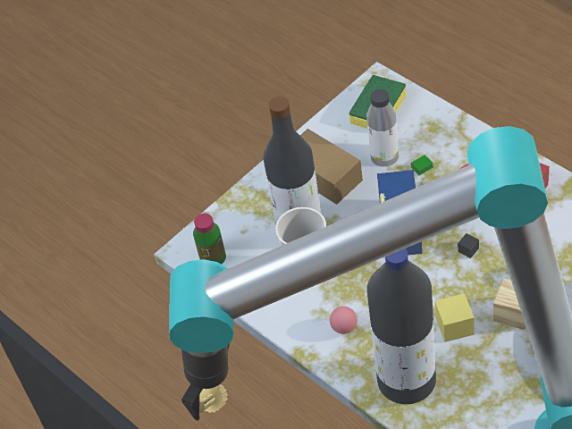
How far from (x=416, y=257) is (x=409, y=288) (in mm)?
361

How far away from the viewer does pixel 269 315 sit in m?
2.080

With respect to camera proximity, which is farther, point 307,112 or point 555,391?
point 307,112

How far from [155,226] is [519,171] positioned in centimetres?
209.2

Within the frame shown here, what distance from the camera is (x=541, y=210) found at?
4.602 feet

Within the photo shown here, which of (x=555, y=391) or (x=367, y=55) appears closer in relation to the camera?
(x=555, y=391)

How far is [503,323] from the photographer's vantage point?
2.020 m

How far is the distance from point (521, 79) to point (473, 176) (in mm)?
2219

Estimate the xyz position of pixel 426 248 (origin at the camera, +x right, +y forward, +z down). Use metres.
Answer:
(0.226, 2.127, 0.055)

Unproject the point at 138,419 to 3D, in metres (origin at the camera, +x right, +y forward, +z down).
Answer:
(-0.336, 3.036, 0.469)

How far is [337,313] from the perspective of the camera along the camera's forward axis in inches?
79.47

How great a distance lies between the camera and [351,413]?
298.3cm

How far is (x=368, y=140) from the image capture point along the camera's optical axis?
2286 mm

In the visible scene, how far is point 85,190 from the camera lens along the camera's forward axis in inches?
137.45

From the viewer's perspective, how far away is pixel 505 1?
3758 mm

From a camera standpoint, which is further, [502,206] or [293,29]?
[293,29]

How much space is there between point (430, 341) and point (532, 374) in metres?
0.198

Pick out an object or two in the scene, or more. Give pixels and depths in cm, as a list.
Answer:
- box [332,167]: 218.7 cm
- bottle [382,130]: 217.3 cm
